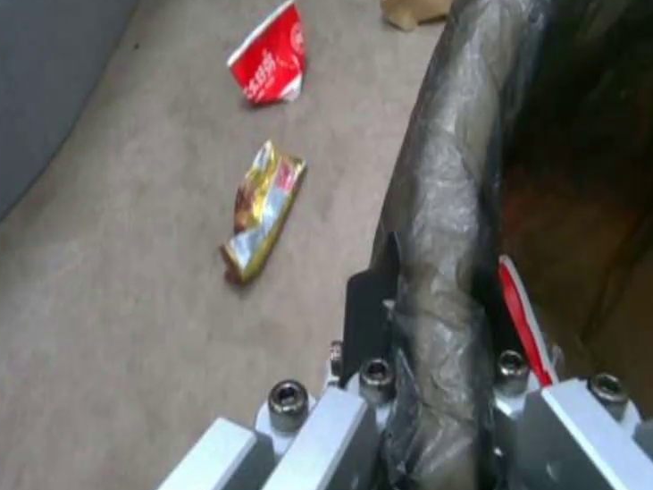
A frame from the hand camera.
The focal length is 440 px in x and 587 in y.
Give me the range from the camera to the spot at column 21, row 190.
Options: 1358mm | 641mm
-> 641mm
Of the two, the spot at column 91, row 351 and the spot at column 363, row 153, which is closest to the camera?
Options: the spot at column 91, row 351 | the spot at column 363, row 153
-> the spot at column 91, row 351
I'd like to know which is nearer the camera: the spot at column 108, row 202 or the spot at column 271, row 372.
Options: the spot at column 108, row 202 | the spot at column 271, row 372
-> the spot at column 271, row 372
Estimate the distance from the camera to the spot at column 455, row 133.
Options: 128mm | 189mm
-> 128mm
